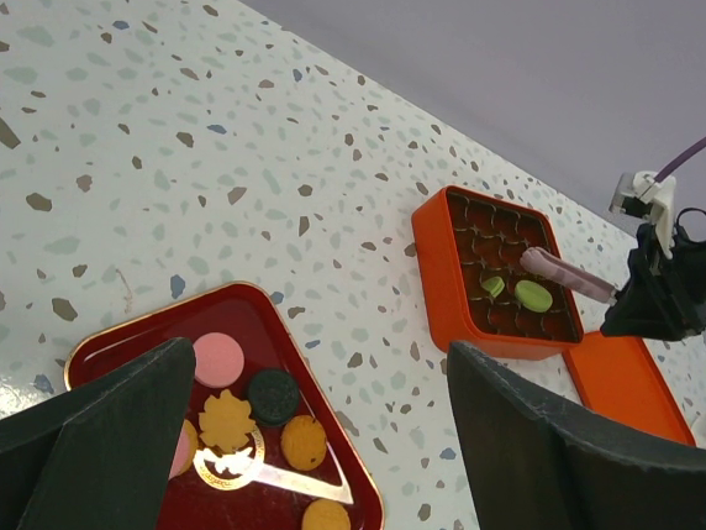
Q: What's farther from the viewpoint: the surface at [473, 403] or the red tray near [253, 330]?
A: The red tray near [253, 330].
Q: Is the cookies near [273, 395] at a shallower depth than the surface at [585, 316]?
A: Yes.
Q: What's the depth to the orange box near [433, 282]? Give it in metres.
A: About 0.526 m.
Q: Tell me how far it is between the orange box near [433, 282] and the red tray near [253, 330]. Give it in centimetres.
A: About 21.0 cm.
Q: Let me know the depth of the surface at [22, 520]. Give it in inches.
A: About 2.7 in.
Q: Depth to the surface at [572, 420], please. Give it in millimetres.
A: About 85 mm.
